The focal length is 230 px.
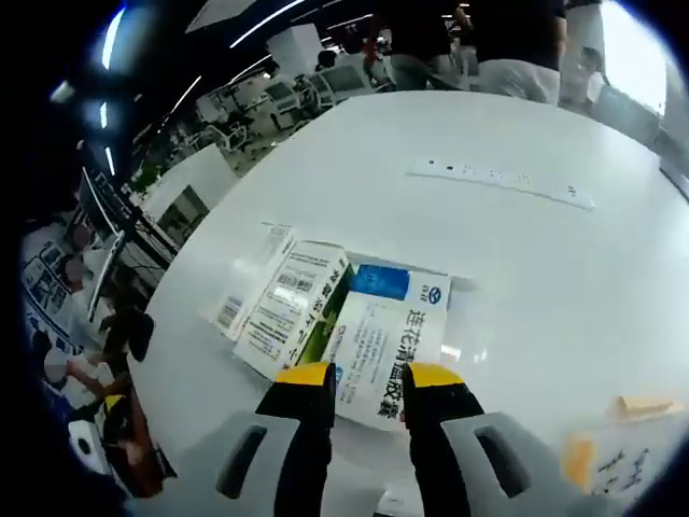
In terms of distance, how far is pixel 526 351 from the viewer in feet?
0.487

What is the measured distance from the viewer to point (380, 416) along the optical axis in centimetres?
12.2

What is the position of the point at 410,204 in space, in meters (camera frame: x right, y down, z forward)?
(0.057, -0.075, 0.288)

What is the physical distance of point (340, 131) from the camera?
1.729 ft

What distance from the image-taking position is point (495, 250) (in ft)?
0.705

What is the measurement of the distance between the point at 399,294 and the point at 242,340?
133mm

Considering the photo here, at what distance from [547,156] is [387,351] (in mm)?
432

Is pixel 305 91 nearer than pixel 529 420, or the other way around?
pixel 529 420

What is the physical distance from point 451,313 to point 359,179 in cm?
25.9

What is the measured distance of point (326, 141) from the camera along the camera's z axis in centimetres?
50.6

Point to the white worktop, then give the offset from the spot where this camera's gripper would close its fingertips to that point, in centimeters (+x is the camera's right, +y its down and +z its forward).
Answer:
(560, 280), offset (18.8, -3.6, 4.4)

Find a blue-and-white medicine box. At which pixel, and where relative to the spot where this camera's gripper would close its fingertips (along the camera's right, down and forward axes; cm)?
(385, 343), offset (0.2, 0.2, 2.4)

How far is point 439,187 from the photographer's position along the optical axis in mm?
293

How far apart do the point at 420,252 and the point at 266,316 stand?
16.4 centimetres

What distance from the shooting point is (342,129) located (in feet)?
1.750

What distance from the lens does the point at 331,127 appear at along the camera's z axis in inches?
22.59

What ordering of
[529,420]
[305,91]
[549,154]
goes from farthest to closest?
[305,91]
[549,154]
[529,420]

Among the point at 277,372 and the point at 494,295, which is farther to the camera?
the point at 494,295

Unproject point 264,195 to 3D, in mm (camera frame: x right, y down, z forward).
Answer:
(-209, -135, 418)
